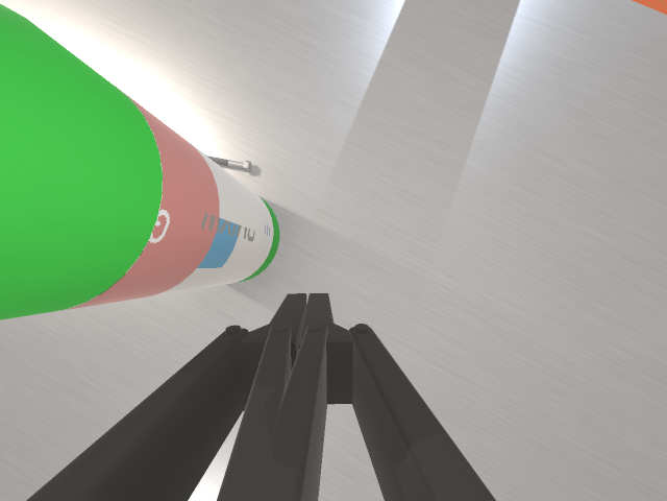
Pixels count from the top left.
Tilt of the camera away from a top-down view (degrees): 4
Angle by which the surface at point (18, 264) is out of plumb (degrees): 24
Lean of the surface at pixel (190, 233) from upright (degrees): 0
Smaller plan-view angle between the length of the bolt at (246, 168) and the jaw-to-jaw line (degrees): 12
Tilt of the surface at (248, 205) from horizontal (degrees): 90
